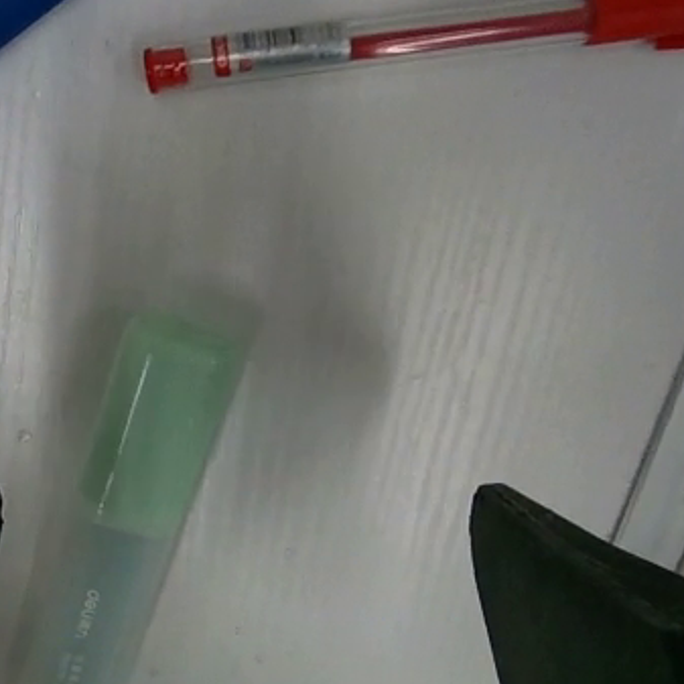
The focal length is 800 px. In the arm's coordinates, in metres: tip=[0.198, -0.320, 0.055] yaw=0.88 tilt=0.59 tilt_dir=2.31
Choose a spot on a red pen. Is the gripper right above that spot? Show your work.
Red pen: pixel (512, 25)
Going straight down, the gripper lands at: (222, 445)
Offset right in the image ≈ 0.053 m
Offset up in the image ≈ 0.084 m
Image right, in the arm's axes = (cos(yaw), sin(yaw)) = (cos(0.88), sin(0.88)) = (0.637, 0.771)
Image up, in the arm's axes = (-sin(yaw), cos(yaw)) = (-0.771, 0.637)
Move = offset right · image right + offset up · image up = 0.053 · (0.637, 0.771) + 0.084 · (-0.771, 0.637) = (-0.031, 0.094) m
Target = tip + move = (0.198, -0.320) + (-0.031, 0.094) = (0.167, -0.226) m
Distance to move = √((-0.031)² + 0.094²) = 0.099 m
Lined up (within 0.02 m)? 0.099 ≥ 0.02, so no
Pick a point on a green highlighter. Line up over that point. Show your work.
Green highlighter: pixel (126, 516)
Going straight down, the gripper lands at: (222, 445)
Offset right in the image ≈ -0.021 m
Offset up in the image ≈ -0.016 m
Image right, in the arm's axes = (cos(yaw), sin(yaw)) = (cos(0.88), sin(0.88)) = (0.637, 0.771)
Image up, in the arm's axes = (-sin(yaw), cos(yaw)) = (-0.771, 0.637)
Move = offset right · image right + offset up · image up = -0.021 · (0.637, 0.771) + (-0.016) · (-0.771, 0.637) = (-0.001, -0.026) m
Target = tip + move = (0.198, -0.320) + (-0.001, -0.026) = (0.197, -0.346) m
Distance to move = √((-0.001)² + (-0.026)²) = 0.026 m
Lined up before moving (within 0.02 m)? 0.026 ≥ 0.02, so no
